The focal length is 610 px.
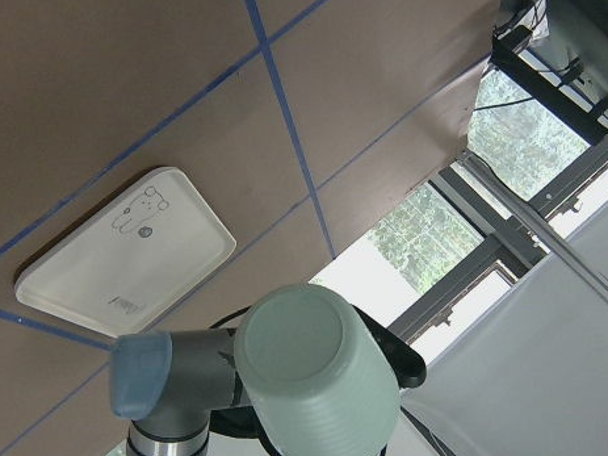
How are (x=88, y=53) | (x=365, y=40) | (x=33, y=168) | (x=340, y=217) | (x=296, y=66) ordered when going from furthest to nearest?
1. (x=340, y=217)
2. (x=365, y=40)
3. (x=296, y=66)
4. (x=33, y=168)
5. (x=88, y=53)

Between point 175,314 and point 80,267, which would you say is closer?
point 80,267

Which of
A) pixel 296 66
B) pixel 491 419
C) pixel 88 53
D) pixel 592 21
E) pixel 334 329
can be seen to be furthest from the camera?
pixel 491 419

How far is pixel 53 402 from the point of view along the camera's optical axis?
0.94 meters

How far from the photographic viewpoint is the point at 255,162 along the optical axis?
2.657 feet

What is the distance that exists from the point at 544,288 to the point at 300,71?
86.49 inches

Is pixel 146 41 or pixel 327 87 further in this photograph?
pixel 327 87

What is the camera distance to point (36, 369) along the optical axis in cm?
82.7

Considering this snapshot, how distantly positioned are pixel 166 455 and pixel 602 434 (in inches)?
93.21

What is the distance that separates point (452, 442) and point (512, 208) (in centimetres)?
150.2

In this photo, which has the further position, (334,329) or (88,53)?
(88,53)

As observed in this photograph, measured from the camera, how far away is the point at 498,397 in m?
2.52

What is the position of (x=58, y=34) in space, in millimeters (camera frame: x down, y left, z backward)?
(-143, 182, -468)

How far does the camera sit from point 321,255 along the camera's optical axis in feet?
4.25

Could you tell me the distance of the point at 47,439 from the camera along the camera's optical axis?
1.03 m

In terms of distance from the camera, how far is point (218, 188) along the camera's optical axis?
79.6 centimetres

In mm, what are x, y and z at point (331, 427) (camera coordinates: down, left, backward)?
(131, -18, -395)

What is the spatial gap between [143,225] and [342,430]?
16.63 inches

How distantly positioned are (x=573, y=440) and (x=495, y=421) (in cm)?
31.5

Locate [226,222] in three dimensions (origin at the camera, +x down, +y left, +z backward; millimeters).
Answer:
(-7, 111, -883)

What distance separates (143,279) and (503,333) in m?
2.09

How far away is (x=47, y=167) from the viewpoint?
0.56m

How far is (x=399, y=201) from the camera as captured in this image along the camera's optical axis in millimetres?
1398
